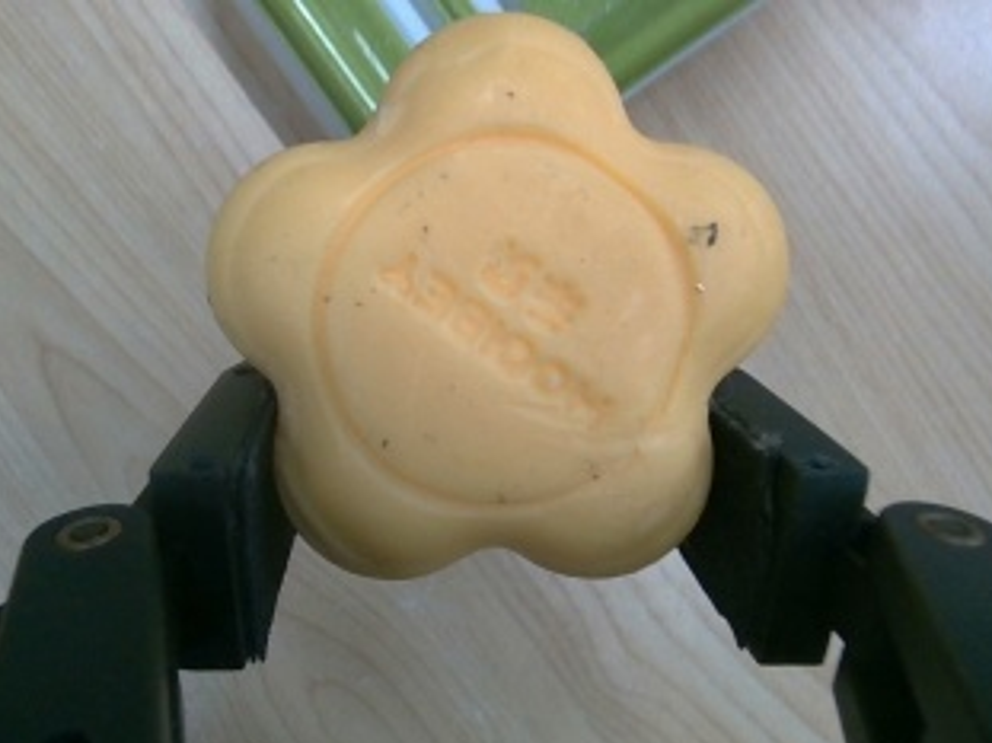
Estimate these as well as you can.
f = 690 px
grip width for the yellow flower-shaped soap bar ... 6.0cm
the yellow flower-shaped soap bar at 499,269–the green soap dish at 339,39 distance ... 7.3cm
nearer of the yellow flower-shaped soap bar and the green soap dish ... the yellow flower-shaped soap bar
